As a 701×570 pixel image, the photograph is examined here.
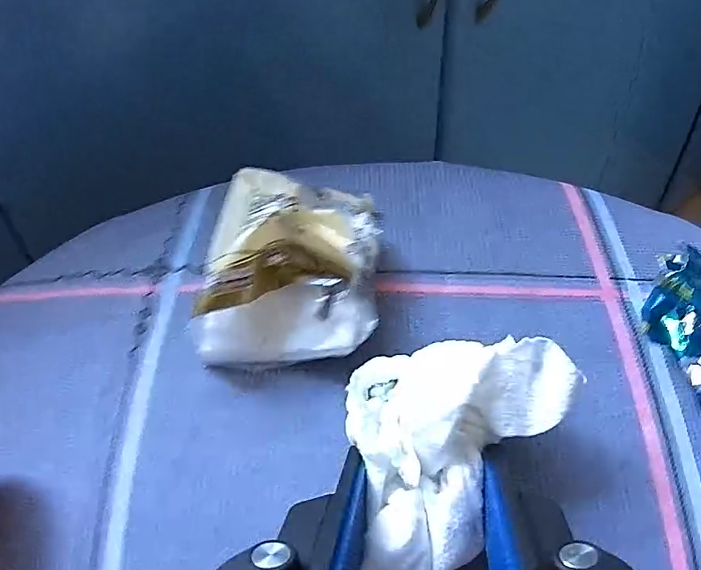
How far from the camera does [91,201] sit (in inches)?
12.20

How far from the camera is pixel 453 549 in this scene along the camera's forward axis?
9.6 centimetres

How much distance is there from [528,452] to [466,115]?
1.357ft

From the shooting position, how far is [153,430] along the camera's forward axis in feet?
0.461

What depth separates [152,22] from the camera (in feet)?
0.846

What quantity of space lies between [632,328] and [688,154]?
1049 millimetres

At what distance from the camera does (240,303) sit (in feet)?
0.476

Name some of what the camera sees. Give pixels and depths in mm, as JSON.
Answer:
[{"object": "crumpled tissue", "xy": [452, 442], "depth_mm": 103}]

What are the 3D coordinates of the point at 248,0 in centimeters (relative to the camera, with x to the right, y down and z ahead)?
(-7.2, -18.7, 28.4)

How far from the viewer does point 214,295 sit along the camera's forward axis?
142 mm

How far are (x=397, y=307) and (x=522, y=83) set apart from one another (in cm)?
42.7

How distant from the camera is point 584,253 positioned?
17.8 centimetres

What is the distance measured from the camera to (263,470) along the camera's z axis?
0.428 feet

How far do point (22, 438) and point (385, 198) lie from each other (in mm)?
168

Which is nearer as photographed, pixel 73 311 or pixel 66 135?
pixel 73 311

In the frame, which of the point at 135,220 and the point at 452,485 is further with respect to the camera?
the point at 135,220

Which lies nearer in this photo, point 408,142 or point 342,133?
point 342,133

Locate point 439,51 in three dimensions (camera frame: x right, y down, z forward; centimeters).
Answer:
(7.1, -20.7, 40.0)
